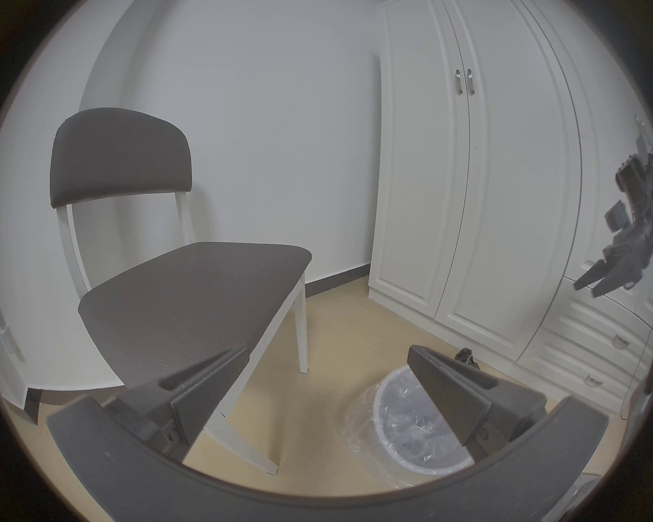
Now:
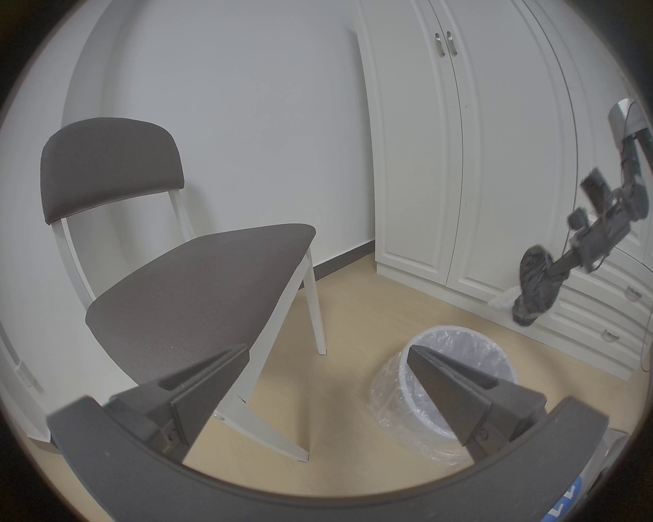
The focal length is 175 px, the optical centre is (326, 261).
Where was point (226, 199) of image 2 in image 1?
[230, 208]
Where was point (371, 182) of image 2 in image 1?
[373, 207]
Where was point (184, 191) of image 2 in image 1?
[190, 194]
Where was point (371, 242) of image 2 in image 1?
[366, 265]
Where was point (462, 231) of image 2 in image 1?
[455, 268]
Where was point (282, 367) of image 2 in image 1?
[263, 381]
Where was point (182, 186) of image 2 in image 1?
[189, 188]
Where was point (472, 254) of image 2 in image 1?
[463, 291]
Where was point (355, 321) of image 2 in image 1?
[340, 343]
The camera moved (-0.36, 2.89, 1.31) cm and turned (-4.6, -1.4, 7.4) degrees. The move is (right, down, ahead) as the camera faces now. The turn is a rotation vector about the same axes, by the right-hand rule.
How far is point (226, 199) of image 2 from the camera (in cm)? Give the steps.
Match in image 1: (230, 208)
Lens distortion: too large to triangulate
Estimated depth ~ 59.1 cm
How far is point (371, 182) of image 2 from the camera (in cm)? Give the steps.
Match in image 1: (373, 207)
Lens distortion: small
Without the rotation = (373, 207) rotated by (4.6, 1.4, -7.4) degrees = (371, 185)
Parallax in y = 185 - 182 = 3 px, too small to triangulate
Estimated depth ~ 104.1 cm
